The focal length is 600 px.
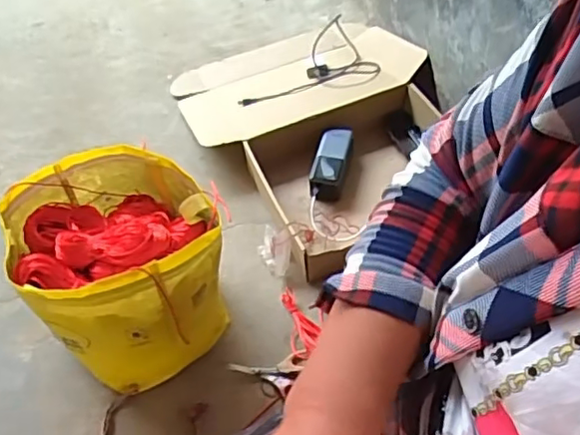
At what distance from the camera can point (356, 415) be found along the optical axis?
31.3 centimetres

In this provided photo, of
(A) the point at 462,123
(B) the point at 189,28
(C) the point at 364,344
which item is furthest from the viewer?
(B) the point at 189,28

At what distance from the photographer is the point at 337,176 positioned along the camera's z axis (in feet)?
3.224

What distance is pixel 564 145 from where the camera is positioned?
30.3cm

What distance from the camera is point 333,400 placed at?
0.317 metres

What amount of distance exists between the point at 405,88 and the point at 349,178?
18.4 centimetres

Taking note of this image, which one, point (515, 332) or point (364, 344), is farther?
point (364, 344)

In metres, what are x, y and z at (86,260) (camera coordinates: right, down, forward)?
(-0.248, 0.053, 0.728)

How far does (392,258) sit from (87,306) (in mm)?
428

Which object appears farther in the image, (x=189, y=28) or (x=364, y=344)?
(x=189, y=28)

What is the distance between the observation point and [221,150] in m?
1.023

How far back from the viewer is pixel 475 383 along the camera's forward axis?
12.45 inches

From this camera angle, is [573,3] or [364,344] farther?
[364,344]

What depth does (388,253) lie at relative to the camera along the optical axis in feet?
1.234

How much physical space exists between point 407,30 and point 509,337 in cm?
90.5

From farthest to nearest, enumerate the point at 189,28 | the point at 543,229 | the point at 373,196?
1. the point at 189,28
2. the point at 373,196
3. the point at 543,229

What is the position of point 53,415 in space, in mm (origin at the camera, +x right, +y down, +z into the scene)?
(-328, 275, 828)

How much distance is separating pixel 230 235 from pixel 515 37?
50.5cm

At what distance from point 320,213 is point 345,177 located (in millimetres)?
80

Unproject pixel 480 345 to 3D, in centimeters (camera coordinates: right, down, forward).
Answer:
(9.7, 6.5, 30.8)

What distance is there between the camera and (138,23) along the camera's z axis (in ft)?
4.437

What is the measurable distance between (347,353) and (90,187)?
0.575 m

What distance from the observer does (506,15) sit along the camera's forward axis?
2.636ft
